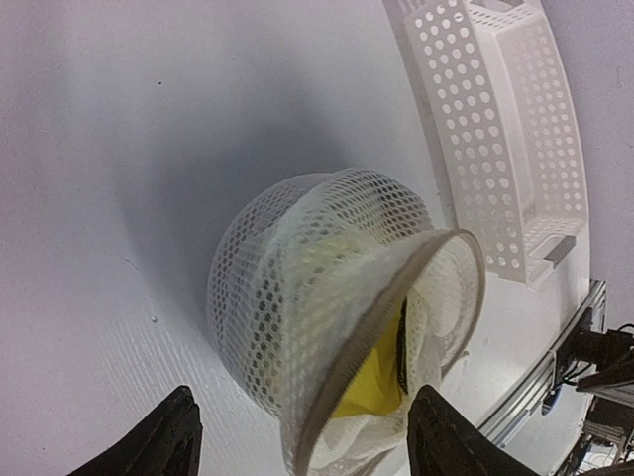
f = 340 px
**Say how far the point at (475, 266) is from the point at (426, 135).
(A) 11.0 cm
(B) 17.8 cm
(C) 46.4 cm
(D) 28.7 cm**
B

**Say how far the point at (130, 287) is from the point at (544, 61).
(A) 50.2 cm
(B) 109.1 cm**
A

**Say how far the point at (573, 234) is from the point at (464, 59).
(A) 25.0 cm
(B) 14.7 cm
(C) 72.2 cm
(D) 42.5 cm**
A

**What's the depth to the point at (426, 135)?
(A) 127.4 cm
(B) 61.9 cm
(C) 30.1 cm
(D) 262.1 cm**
C

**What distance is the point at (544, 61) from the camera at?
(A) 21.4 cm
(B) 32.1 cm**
B

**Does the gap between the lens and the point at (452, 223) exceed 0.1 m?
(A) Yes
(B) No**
A

